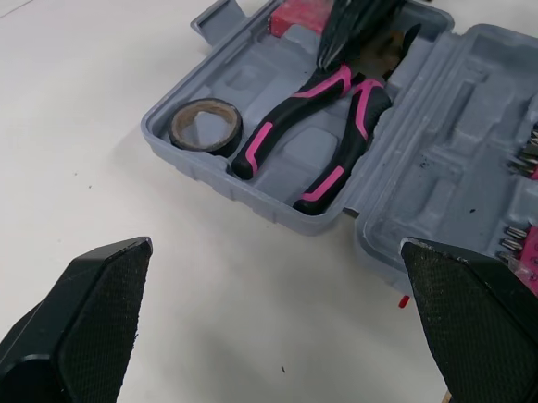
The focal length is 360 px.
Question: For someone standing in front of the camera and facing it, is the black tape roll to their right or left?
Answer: Right.

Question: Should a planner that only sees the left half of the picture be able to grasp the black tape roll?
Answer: Yes.

